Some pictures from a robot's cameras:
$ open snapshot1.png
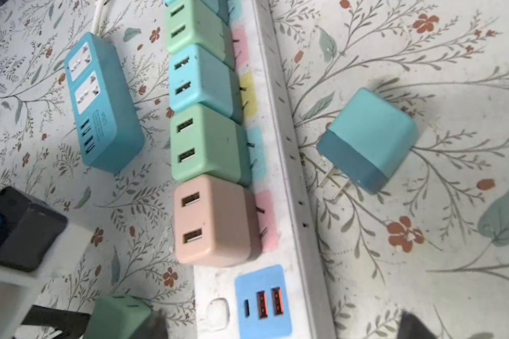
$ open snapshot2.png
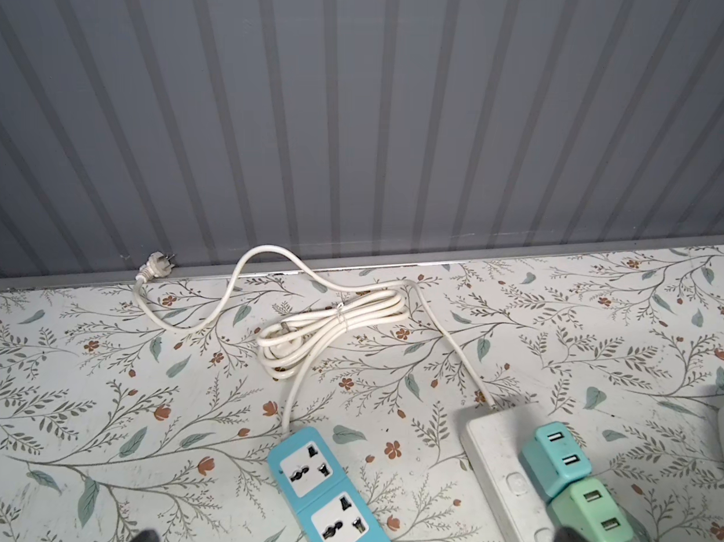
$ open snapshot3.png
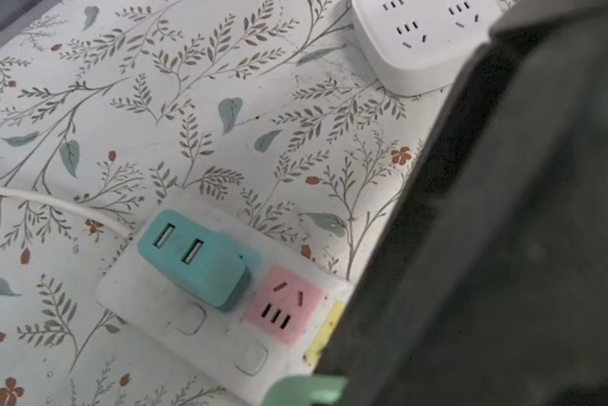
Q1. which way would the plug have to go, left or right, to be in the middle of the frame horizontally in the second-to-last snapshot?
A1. left

